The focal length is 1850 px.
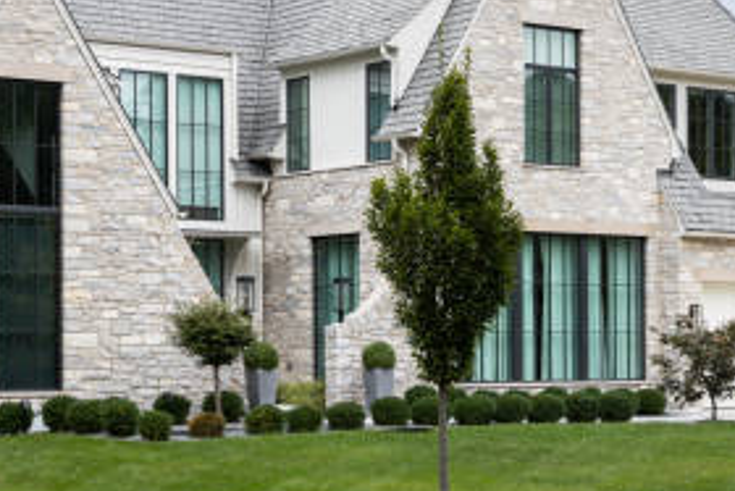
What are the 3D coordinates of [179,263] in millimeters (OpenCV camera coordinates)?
(-3035, 297, 29924)

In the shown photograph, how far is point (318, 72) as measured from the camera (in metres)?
34.0

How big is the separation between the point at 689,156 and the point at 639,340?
14.8ft

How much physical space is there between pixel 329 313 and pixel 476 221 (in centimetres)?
1742

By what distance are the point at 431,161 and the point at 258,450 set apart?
25.5ft

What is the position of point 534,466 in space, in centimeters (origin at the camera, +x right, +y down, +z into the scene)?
(195, 258, 2193)

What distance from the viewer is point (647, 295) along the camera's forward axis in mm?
34659

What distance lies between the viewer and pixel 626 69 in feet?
112

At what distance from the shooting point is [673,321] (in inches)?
1329

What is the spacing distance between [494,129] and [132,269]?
6.90m

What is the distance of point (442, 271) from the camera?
53.3 ft

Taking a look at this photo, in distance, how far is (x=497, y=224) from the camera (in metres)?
16.4

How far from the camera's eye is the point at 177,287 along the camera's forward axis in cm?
2989

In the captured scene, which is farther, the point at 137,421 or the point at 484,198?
the point at 137,421

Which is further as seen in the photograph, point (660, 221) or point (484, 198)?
point (660, 221)

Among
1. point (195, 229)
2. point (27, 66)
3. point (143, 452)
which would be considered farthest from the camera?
point (195, 229)

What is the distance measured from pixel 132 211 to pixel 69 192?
116 centimetres

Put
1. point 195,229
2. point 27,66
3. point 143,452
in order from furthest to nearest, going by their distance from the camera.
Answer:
point 195,229 > point 27,66 > point 143,452

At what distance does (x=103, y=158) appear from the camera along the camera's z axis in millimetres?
29325

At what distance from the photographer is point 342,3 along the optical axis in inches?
1364

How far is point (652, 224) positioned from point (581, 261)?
5.73 feet

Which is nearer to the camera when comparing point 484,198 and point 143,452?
point 484,198

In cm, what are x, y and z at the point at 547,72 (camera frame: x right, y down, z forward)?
(321, -310, 3309)
